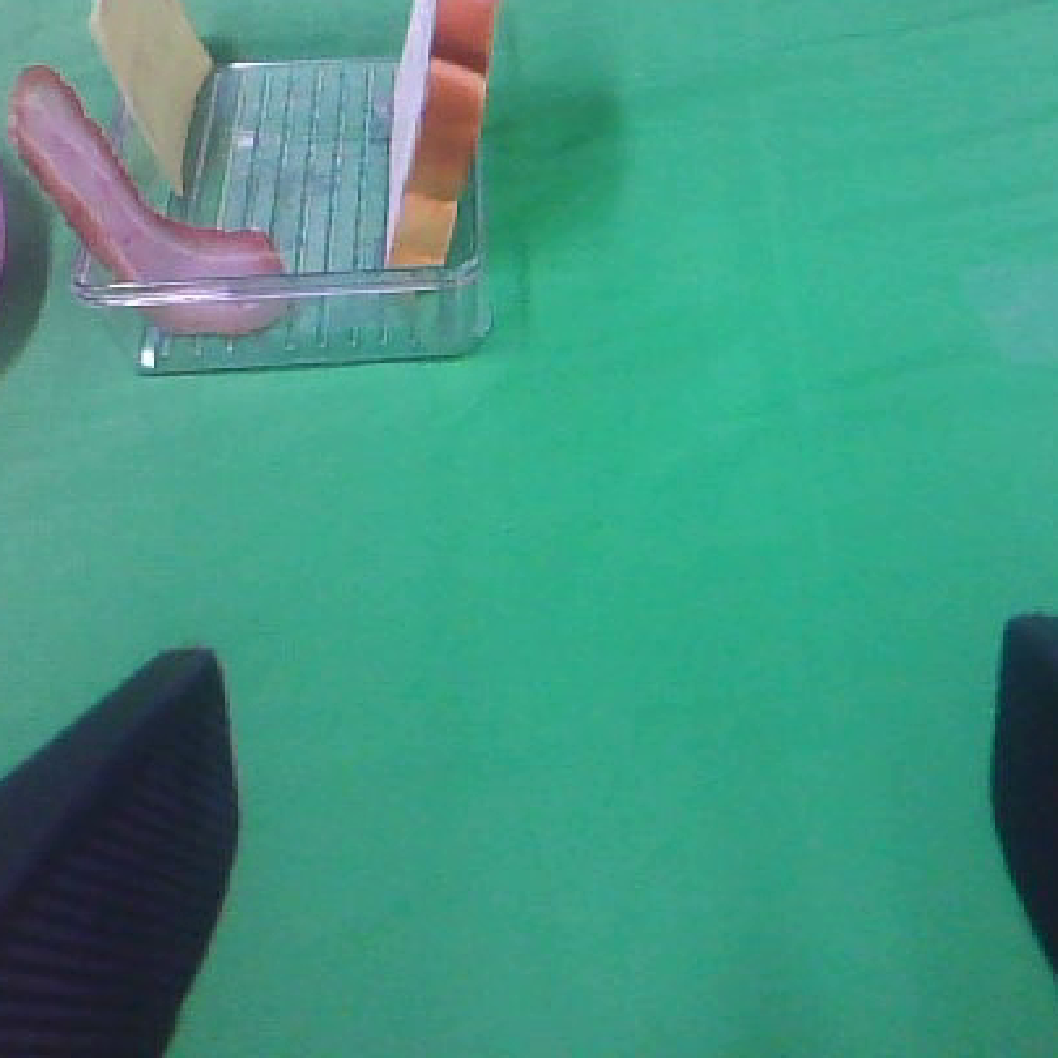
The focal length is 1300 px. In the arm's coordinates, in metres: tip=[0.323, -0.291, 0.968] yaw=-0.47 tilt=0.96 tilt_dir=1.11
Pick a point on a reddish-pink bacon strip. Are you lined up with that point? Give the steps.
Reddish-pink bacon strip: at (66, 155)
Spot straight below the gripper: below the image
Gap right in the image: about -0.164 m
Gap up in the image: about 0.258 m
Image right, in the arm's axes = (cos(yaw), sin(yaw)) = (cos(-0.47), sin(-0.47)) = (0.892, -0.453)
Image up, in the arm's axes = (-sin(yaw), cos(yaw)) = (0.453, 0.892)
Move = gap right * image right + gap up * image up = -0.164 * (0.892, -0.453) + 0.258 * (0.453, 0.892) = (-0.029, 0.304) m
Goal = tip + move = (0.323, -0.291) + (-0.029, 0.304) = (0.294, 0.013) m
Distance to move = sqrt((-0.029)^2 + 0.304^2) = 0.305 m
Lined up (within 0.02 m)? 0.305 >= 0.02, so no
